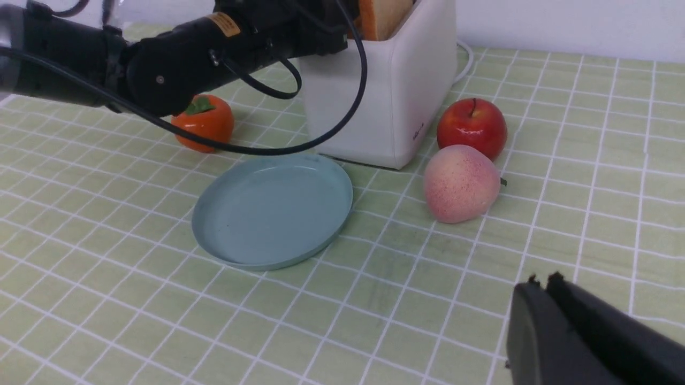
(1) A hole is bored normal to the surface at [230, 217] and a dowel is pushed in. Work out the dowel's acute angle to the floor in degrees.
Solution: 86
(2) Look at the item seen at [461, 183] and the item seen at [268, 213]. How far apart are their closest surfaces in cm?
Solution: 9
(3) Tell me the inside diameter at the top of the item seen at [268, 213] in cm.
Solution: 18
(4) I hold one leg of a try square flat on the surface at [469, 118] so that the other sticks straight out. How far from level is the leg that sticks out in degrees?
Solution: 72
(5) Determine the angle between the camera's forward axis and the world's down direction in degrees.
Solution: 48
